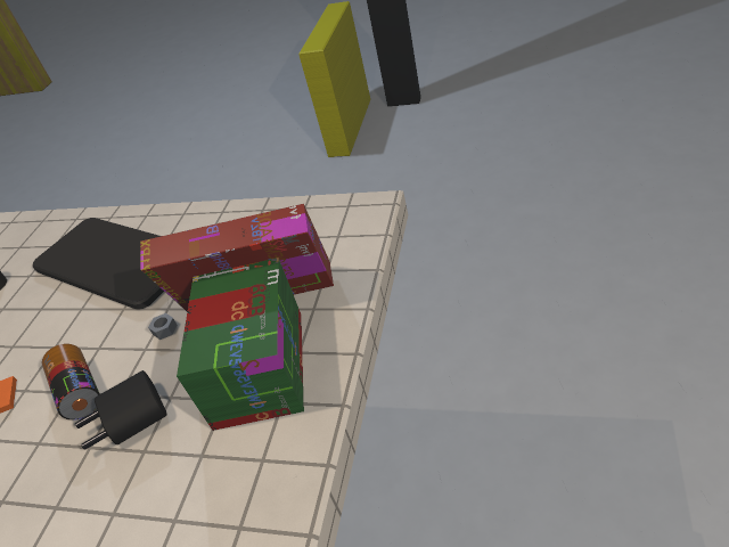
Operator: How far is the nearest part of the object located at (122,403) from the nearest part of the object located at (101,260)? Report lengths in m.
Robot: 0.079
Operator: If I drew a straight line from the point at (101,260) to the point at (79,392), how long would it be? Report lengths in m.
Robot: 0.157
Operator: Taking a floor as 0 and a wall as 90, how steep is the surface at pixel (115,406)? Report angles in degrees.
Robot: 0
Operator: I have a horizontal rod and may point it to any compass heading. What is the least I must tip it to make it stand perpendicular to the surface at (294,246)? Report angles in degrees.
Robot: 22
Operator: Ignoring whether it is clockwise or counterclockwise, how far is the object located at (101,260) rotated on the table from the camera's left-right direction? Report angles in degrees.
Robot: 31
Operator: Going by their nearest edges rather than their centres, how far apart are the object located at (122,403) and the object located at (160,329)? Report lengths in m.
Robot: 0.040
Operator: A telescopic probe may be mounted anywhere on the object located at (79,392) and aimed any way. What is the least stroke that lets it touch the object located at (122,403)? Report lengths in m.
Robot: 0.004
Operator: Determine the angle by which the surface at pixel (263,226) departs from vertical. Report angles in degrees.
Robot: 68
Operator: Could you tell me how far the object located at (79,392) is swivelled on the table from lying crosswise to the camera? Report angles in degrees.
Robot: 56
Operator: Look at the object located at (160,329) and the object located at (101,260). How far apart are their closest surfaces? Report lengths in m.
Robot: 0.025
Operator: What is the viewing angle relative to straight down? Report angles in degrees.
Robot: 49
